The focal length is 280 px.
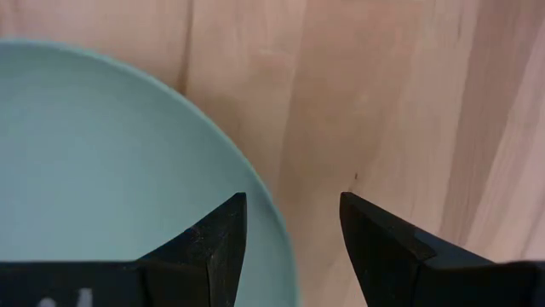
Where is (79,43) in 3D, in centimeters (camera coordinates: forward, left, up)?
(12.0, 8.4, 5.0)

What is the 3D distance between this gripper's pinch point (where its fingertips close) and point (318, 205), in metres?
0.024

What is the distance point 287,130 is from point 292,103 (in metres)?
0.012

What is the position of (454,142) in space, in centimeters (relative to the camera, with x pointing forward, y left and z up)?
(12.1, -8.1, 0.6)

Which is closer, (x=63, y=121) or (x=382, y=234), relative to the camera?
(x=382, y=234)

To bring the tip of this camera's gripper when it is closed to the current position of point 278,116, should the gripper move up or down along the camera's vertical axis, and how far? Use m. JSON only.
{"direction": "up", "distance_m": 0.036}

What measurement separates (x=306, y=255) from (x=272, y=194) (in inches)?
1.37

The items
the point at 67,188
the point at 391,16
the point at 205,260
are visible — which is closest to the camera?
the point at 205,260

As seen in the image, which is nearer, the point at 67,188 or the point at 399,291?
the point at 399,291

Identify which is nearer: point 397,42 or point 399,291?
point 399,291

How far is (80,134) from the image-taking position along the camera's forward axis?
0.128m

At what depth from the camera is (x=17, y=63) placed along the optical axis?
4.68 inches

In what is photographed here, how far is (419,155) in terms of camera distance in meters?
0.122

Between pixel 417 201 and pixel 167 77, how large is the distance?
126mm

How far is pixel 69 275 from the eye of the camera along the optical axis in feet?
0.112

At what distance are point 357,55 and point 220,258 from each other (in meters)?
0.096

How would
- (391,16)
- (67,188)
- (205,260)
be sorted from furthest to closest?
(67,188) > (391,16) > (205,260)

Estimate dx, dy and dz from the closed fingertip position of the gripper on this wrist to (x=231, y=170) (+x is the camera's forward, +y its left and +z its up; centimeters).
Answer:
(1.7, 2.9, 1.2)

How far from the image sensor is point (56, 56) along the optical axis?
119 millimetres

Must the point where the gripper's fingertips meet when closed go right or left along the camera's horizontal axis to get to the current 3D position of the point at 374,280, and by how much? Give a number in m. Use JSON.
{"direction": "right", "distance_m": 0.019}

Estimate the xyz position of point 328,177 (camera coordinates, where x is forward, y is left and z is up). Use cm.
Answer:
(12.6, -2.6, -1.0)

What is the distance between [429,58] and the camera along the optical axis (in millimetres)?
114

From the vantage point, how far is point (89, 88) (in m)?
0.122

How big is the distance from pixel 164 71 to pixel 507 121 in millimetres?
150

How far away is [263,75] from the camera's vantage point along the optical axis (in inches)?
4.68

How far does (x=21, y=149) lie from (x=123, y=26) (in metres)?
0.078

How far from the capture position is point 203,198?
0.429 ft
